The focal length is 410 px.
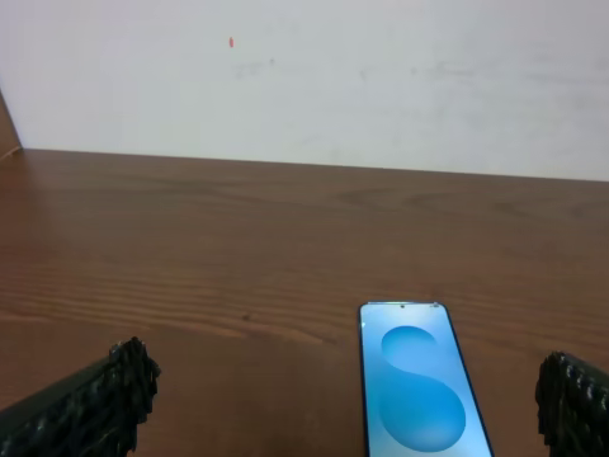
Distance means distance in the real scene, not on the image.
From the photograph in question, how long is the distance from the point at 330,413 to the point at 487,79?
1.537ft

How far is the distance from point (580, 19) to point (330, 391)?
528 millimetres

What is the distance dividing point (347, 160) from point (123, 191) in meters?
0.306

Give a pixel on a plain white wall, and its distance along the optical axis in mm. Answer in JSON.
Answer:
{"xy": [445, 76], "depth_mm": 533}

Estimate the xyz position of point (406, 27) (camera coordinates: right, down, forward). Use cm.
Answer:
(13.0, -25.6, 51.2)

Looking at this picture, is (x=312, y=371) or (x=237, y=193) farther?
(x=237, y=193)

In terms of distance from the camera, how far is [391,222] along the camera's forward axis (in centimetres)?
47.5

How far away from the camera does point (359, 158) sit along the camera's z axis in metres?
0.608

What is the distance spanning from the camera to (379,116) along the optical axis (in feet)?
1.880

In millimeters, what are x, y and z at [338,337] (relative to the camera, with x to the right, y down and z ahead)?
(27, 86, 326)

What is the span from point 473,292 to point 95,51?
578mm

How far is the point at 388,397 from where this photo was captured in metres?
0.266

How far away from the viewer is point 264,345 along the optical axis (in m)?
0.322

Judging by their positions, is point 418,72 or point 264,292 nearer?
point 264,292

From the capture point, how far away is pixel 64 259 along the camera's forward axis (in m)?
0.429

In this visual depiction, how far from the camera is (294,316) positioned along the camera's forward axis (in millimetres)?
348

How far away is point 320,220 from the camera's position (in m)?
0.481

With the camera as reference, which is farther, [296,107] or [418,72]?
[296,107]
